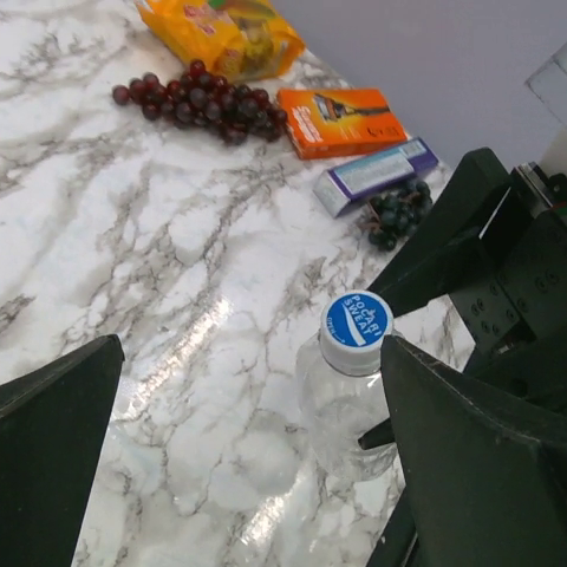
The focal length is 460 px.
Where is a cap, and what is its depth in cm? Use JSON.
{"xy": [357, 321], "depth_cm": 18.9}
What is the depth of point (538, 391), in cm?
17.0
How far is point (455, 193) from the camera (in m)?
0.19
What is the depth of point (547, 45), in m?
0.58
